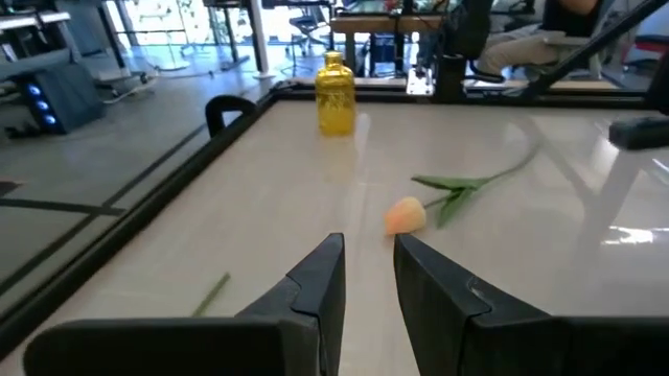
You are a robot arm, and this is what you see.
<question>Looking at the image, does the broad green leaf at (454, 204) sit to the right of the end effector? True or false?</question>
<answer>true</answer>
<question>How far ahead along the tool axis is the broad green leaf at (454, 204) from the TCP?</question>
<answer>It's 10.4 inches.</answer>
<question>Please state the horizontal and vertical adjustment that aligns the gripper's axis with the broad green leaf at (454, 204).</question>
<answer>Go 4.8 inches to the right and 3.6 inches down.</answer>
